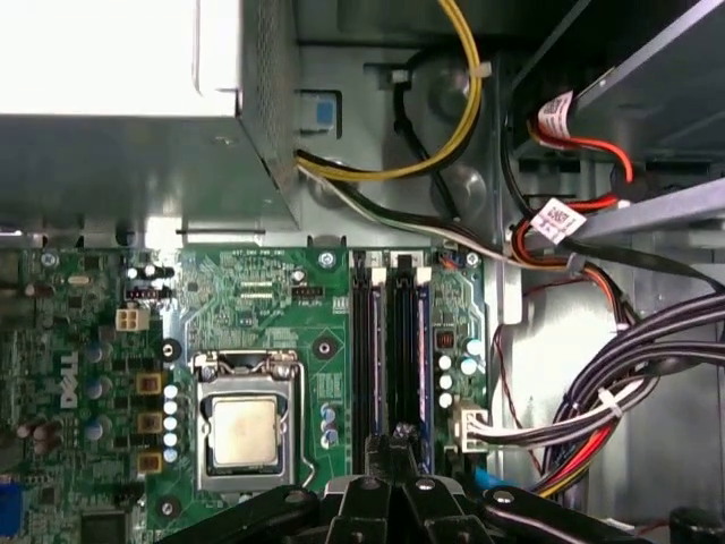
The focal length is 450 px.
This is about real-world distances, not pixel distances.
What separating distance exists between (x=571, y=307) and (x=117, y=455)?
245mm

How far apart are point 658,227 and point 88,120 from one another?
14.3 cm

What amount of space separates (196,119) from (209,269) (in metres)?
0.146

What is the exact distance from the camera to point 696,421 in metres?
0.252

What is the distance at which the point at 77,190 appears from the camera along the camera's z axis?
0.136 m

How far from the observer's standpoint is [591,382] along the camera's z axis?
180mm

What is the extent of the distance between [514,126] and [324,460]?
192 millimetres

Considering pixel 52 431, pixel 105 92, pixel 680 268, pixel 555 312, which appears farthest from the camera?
pixel 555 312

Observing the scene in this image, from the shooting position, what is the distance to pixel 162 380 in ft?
0.691

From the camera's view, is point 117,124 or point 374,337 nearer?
point 117,124

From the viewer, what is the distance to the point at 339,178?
0.667 feet

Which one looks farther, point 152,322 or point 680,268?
point 152,322

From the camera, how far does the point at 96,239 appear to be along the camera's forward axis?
22.3 cm

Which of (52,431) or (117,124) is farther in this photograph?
(52,431)

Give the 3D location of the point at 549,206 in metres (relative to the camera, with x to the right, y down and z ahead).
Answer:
(0.064, -0.024, 0.151)

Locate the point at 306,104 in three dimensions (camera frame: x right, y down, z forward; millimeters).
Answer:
(-29, -91, 235)

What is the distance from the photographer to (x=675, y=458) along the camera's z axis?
0.251 metres

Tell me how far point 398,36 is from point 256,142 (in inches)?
6.56

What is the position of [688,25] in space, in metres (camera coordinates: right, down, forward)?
(0.087, -0.067, 0.118)

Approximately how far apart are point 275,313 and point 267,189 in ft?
0.308

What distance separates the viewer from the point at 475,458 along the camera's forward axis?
22.3cm

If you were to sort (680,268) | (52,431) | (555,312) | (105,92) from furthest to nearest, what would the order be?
1. (555,312)
2. (52,431)
3. (680,268)
4. (105,92)

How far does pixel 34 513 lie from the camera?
20.9cm
